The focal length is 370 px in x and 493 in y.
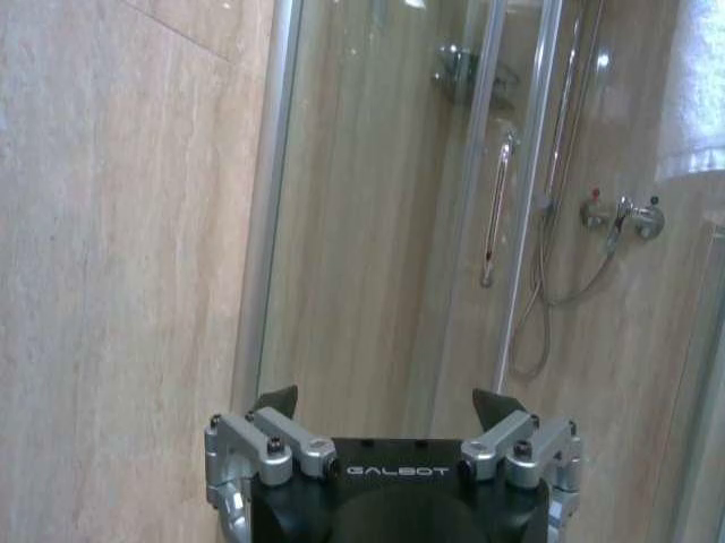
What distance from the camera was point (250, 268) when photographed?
0.69 metres

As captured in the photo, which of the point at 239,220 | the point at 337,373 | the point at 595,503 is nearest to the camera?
the point at 337,373

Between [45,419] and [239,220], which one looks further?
[239,220]

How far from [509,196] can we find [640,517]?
0.96m

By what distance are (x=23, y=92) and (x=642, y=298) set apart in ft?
4.33

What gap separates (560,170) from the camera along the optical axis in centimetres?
112.3

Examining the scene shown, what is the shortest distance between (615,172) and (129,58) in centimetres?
118.2

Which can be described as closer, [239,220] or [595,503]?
[239,220]

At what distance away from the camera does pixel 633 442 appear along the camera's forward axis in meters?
1.02

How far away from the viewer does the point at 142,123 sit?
527 millimetres

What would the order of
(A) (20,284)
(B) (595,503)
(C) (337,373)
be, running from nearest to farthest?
(A) (20,284), (C) (337,373), (B) (595,503)

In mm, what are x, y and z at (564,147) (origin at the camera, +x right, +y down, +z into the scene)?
(601, -287, 1118)

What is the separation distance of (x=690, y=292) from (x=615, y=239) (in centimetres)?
19.9

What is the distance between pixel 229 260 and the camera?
0.67 meters

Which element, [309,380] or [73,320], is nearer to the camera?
[73,320]

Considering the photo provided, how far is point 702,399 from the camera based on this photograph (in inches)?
37.27

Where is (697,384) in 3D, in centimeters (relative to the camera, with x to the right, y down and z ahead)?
(86.1, 21.7, 95.4)

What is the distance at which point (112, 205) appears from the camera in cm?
51.1

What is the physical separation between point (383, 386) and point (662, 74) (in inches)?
41.69

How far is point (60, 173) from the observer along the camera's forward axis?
462 mm

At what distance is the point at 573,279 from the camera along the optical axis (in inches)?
43.36

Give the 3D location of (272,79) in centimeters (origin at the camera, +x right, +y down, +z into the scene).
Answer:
(-17.3, -26.8, 68.0)

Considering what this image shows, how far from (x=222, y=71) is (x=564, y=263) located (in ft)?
3.29
